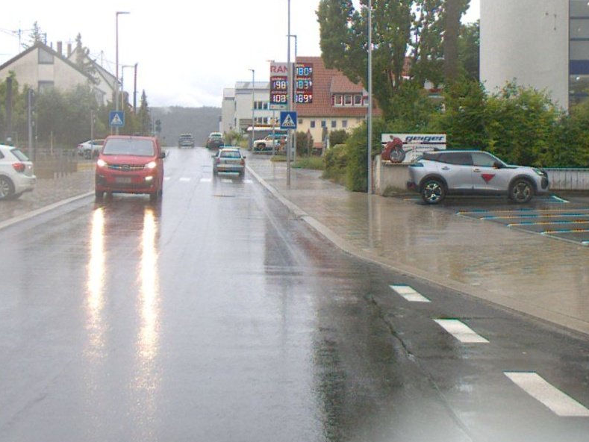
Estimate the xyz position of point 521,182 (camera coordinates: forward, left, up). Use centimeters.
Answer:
(3567, -674, 109)

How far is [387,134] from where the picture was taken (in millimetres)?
41237

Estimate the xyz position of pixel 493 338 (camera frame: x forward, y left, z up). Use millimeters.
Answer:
(10471, -1723, -964)

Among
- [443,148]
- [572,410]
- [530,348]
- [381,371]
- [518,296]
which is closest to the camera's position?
[572,410]

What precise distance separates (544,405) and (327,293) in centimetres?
4556

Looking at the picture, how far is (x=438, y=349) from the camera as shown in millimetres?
9735

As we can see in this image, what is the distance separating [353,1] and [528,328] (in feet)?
147

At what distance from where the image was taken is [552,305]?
12674 millimetres

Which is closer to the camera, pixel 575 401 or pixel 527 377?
pixel 575 401

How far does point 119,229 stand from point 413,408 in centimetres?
2956

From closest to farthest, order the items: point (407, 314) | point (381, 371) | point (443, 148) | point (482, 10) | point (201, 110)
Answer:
1. point (381, 371)
2. point (407, 314)
3. point (443, 148)
4. point (201, 110)
5. point (482, 10)

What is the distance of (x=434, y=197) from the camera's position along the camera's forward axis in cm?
3552

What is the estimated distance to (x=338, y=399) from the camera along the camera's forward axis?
7673 millimetres

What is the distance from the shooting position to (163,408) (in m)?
7.22

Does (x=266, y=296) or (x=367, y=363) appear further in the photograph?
(x=266, y=296)

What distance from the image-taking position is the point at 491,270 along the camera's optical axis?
15884mm

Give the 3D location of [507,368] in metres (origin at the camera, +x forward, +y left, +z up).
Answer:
(8.92, -1.57, -1.03)

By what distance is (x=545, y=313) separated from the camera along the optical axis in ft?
40.1

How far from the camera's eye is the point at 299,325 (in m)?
53.0

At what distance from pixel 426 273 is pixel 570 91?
34.9m

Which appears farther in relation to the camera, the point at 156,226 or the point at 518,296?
the point at 156,226

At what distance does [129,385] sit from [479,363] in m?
2.70

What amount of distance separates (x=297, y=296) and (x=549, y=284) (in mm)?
38914
